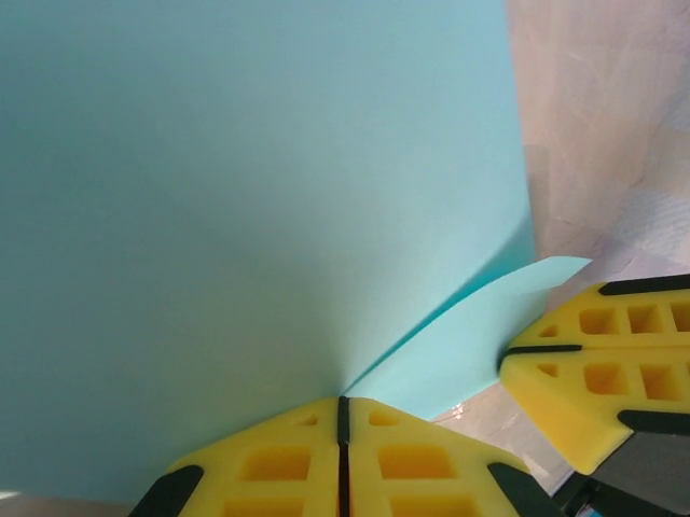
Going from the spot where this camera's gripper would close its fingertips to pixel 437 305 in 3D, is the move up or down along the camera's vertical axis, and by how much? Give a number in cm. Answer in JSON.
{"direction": "up", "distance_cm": 2.4}

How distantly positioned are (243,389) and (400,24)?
6.3 centimetres

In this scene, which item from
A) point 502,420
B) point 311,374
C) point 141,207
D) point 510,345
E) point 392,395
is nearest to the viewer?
point 141,207

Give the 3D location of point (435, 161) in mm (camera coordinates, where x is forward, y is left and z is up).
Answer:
(77, -18, 18)

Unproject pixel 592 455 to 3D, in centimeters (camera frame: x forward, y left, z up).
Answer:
(11.9, -7.2, -5.6)

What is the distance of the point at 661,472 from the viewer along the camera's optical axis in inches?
4.47

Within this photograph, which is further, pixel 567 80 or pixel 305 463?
pixel 567 80

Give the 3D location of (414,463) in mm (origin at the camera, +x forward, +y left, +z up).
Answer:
(69, -12, -34)

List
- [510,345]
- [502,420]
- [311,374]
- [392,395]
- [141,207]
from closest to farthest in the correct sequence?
[141,207] < [311,374] < [392,395] < [510,345] < [502,420]

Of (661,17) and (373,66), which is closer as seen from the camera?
(373,66)

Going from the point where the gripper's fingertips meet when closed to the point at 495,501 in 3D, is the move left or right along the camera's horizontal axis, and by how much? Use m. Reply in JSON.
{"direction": "right", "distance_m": 0.019}

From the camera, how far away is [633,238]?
17.9 cm

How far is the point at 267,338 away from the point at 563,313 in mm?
108

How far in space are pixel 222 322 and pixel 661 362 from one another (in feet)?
0.386

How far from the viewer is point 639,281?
13.4 cm

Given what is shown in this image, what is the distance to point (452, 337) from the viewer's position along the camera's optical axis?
111 mm

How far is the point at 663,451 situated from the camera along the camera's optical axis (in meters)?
0.107

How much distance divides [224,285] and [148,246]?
0.043 ft

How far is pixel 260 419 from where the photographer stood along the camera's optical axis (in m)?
0.079

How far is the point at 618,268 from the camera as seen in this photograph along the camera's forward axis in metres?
0.184

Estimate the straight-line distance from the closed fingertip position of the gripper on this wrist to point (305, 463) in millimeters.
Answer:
25

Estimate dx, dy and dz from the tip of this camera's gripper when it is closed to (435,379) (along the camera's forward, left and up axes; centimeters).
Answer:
(2.4, -2.6, 0.2)

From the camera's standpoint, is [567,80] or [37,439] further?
[567,80]

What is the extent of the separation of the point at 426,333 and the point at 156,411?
62mm

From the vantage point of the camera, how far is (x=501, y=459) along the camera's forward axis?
6.3 cm

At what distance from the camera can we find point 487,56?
7.4 cm

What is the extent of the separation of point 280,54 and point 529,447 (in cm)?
24.5
